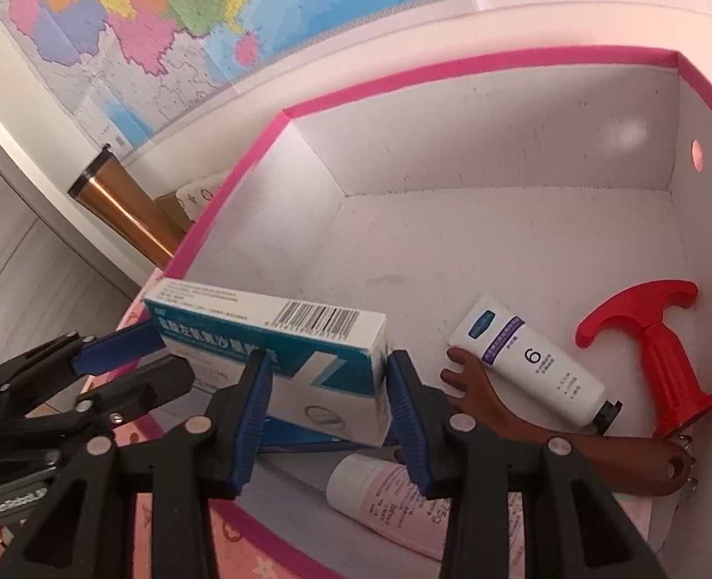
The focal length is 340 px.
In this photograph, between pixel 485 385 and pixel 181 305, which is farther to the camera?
pixel 485 385

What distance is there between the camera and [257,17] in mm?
203

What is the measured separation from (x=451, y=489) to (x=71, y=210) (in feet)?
4.857

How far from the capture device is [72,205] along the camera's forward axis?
956mm

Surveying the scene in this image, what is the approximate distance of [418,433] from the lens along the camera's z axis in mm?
80

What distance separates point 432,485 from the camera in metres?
0.068

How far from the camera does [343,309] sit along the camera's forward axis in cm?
12.4

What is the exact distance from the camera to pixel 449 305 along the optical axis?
203 mm

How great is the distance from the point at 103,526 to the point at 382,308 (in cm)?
20.0

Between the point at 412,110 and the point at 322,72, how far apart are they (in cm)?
9.4

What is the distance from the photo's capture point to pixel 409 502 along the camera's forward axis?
0.388 feet

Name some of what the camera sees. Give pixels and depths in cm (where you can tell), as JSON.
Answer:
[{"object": "pink tube", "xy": [390, 508], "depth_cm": 12.0}, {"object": "brown wooden fork", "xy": [506, 420], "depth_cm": 13.9}, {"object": "red handle", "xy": [655, 348]}, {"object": "white tube", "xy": [528, 364], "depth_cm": 14.4}]

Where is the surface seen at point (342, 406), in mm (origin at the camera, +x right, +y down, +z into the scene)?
(-5, 45, 125)

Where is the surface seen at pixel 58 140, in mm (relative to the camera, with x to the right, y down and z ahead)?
(-766, -383, 561)

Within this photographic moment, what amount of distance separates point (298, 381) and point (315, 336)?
2.4 centimetres

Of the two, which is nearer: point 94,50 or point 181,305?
point 181,305

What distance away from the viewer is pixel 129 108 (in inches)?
14.10

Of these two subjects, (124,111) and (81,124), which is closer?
(124,111)
